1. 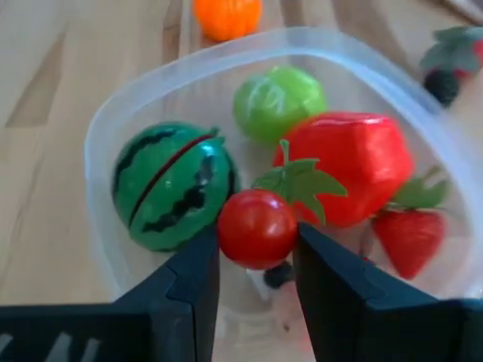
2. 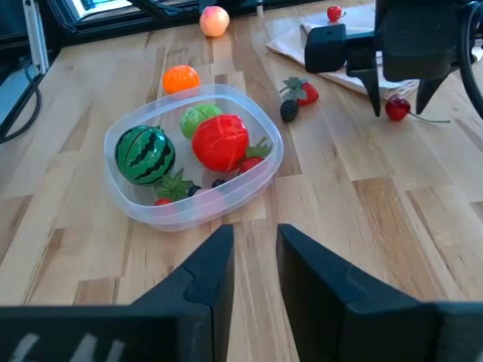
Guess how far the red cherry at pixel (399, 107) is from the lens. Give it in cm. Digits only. 36.2
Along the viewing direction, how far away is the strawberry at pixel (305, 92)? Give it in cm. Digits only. 39.7
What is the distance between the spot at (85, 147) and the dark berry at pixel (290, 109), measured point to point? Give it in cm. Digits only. 26.0
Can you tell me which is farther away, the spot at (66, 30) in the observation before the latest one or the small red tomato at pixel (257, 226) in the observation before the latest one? spot at (66, 30) in the observation before the latest one
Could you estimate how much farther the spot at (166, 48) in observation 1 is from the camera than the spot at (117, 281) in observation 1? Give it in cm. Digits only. 9.1
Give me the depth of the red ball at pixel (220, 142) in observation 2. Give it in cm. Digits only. 30.4
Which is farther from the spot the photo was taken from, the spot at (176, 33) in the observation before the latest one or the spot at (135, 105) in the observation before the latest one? spot at (176, 33) in the observation before the latest one
